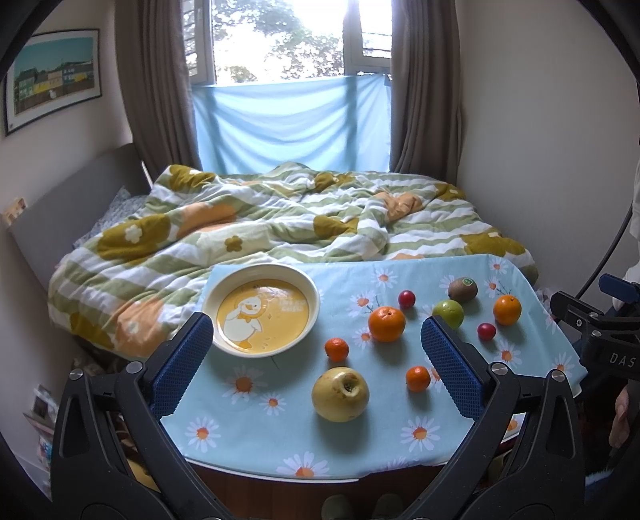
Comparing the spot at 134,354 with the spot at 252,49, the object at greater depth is the spot at 252,49.
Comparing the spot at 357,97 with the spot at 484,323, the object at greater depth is the spot at 357,97.
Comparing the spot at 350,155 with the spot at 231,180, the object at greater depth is the spot at 350,155.
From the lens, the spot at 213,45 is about 110.3 cm away.
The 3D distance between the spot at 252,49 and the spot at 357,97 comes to 76.6 cm.
